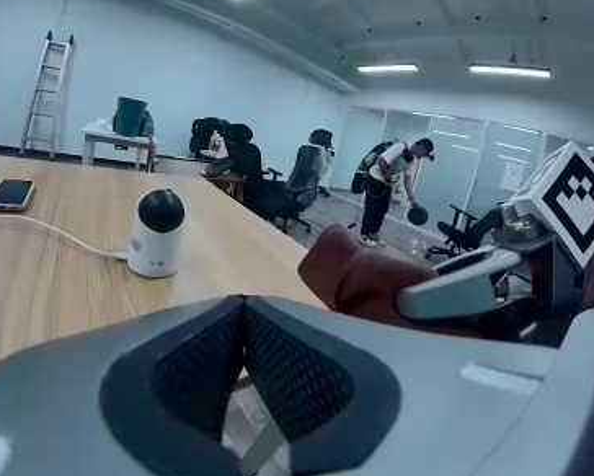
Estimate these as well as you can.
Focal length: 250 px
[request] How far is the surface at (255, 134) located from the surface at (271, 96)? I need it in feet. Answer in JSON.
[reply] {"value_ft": 2.9}
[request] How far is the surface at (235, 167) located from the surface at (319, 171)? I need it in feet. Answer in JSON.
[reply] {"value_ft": 3.8}
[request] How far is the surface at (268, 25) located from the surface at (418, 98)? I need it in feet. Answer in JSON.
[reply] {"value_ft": 11.7}
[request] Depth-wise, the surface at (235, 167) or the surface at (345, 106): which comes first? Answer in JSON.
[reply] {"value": "surface at (235, 167)"}
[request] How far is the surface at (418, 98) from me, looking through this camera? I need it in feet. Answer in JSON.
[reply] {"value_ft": 15.6}
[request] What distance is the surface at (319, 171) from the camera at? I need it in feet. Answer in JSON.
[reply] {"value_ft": 8.6}
